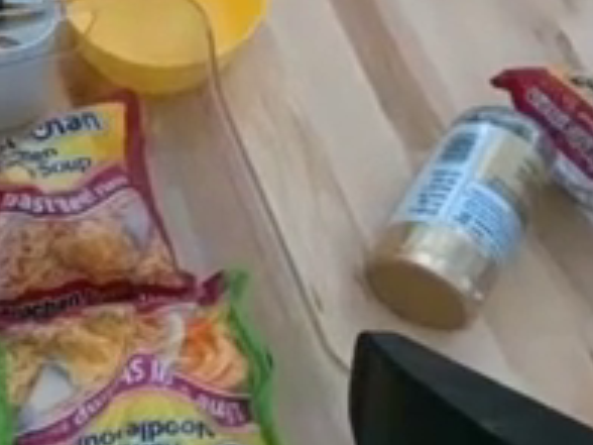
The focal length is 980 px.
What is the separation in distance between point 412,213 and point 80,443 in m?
0.204

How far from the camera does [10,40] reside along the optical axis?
1.560 ft

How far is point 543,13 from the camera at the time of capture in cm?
65.7

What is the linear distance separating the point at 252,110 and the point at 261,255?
9.4 cm

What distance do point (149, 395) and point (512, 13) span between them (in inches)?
14.19

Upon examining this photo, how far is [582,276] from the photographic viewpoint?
57.2 cm

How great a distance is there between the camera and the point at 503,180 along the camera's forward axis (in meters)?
0.524

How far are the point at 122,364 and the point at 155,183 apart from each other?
0.137 meters

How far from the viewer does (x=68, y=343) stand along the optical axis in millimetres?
443

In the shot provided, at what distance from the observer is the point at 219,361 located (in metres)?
0.459

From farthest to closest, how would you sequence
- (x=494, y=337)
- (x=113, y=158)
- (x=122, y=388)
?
(x=494, y=337), (x=113, y=158), (x=122, y=388)

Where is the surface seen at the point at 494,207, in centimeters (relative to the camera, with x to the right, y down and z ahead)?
(9.3, -0.8, 51.5)

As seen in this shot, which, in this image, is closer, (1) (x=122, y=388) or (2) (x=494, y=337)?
(1) (x=122, y=388)

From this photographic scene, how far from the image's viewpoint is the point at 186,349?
1.487 ft

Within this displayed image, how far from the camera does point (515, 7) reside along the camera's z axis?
2.153 feet

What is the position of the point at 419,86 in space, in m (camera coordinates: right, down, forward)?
(0.069, -0.081, 0.613)

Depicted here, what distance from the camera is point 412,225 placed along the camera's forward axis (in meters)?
0.509

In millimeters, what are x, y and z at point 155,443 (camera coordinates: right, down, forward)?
(-61, 96, 426)

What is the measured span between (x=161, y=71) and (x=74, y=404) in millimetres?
188

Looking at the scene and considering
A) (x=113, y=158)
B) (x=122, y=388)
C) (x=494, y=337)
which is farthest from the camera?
(x=494, y=337)

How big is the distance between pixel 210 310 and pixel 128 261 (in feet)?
0.149

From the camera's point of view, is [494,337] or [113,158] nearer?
[113,158]
